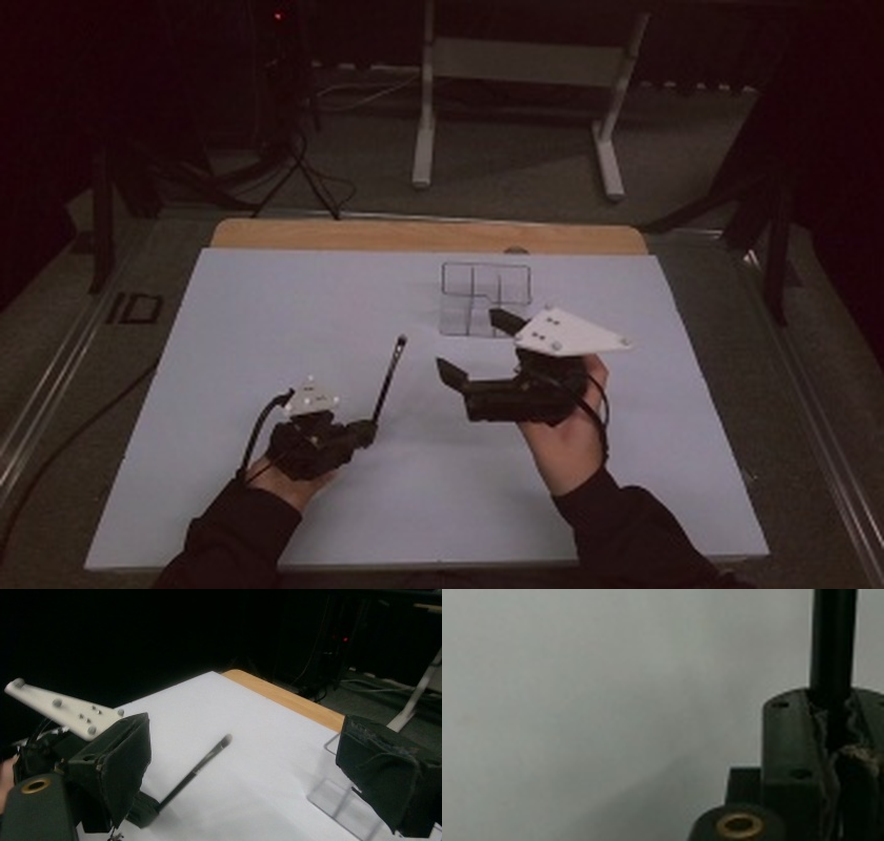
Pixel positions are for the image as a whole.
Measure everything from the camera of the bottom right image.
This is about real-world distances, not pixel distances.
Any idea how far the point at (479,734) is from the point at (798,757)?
Roughly 10.1 centimeters
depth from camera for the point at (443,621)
Roughly 17.4 centimeters
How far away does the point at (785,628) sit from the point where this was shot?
Roughly 18.5 centimeters
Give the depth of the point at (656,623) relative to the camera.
Roughly 18.1 centimeters
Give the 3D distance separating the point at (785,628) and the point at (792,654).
Roughly 1.1 centimeters
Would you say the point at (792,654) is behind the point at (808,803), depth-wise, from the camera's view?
Yes
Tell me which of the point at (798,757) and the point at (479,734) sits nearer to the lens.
The point at (798,757)
